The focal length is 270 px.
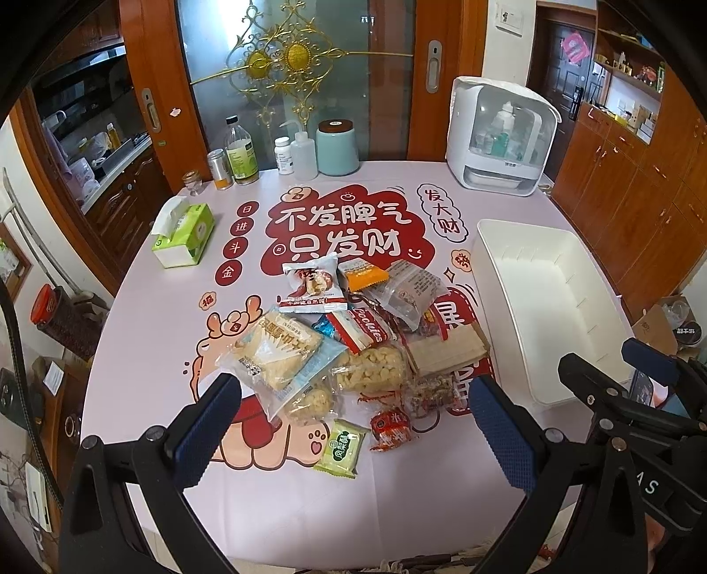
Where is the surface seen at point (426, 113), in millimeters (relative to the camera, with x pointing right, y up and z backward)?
(208, 519, -608)

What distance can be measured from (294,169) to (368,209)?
246 mm

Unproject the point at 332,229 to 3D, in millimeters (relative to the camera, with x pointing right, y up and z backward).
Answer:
(-39, 139, -527)

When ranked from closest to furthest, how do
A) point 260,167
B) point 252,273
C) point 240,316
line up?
1. point 240,316
2. point 252,273
3. point 260,167

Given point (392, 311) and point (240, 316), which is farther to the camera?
point (240, 316)

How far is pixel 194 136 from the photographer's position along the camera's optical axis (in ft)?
1.903

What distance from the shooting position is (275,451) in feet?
0.962

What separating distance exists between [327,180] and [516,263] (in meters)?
0.487

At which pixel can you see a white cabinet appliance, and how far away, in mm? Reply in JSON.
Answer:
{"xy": [499, 137], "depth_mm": 506}

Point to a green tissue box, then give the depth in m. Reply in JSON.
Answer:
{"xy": [186, 234], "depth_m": 0.447}

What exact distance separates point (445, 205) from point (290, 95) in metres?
0.497

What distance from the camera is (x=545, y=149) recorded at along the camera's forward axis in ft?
1.582

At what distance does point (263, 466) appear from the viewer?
281mm

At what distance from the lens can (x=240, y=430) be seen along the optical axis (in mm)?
307

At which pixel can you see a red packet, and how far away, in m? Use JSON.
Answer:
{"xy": [391, 431], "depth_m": 0.281}

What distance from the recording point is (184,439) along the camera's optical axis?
0.064 metres

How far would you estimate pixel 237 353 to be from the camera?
334 millimetres

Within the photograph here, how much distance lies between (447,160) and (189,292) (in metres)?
0.711

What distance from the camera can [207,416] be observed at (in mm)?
79

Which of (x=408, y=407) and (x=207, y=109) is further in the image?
(x=207, y=109)

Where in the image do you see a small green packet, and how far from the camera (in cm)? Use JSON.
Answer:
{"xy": [341, 448], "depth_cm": 28.5}

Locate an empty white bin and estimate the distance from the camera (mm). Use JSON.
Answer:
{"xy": [522, 283], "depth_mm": 437}

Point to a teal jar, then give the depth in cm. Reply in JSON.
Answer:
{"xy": [338, 148], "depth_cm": 59.1}
